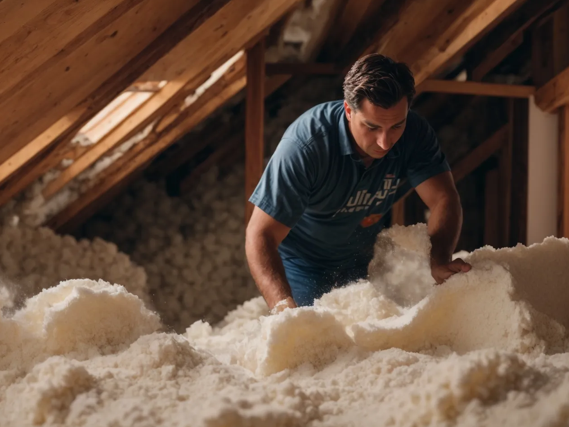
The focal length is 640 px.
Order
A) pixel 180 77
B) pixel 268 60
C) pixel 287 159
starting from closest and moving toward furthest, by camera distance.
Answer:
pixel 287 159 → pixel 180 77 → pixel 268 60

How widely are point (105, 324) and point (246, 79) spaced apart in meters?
2.14

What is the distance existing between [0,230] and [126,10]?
2.10 m

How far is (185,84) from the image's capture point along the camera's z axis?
2895 millimetres

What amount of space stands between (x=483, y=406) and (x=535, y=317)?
51 cm

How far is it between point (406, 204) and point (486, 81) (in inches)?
40.2

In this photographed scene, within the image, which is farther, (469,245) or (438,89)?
(469,245)

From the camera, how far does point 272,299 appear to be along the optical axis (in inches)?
66.8

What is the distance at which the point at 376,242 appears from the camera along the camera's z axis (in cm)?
232

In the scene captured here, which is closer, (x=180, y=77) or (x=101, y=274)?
(x=180, y=77)

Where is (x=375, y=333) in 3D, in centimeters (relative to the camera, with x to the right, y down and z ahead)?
(20, 26, 144)

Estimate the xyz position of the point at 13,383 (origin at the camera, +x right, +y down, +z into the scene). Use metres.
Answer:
(-0.54, 0.34, 1.24)

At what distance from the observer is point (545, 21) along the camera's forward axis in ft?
13.8

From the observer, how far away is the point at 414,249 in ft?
6.44

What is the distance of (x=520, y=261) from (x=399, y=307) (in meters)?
0.33

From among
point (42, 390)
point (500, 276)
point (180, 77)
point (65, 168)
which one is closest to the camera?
point (42, 390)

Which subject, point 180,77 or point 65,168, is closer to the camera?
point 180,77

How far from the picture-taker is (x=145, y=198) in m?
4.66

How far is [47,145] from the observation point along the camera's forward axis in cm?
259

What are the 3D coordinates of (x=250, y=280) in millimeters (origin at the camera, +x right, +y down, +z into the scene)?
(-237, 460, 4373)

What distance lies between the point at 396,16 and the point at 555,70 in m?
1.68

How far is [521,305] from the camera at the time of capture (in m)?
1.47

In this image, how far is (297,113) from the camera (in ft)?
14.6
